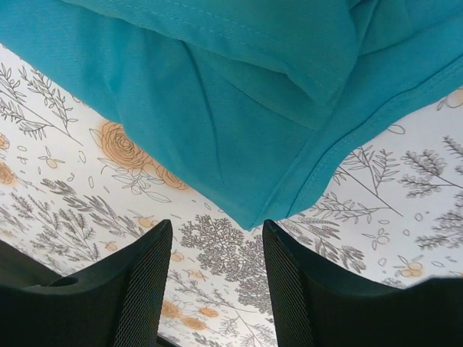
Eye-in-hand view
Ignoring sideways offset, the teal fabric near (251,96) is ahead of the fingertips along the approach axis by 6.0 cm.
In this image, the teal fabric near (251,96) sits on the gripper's right.
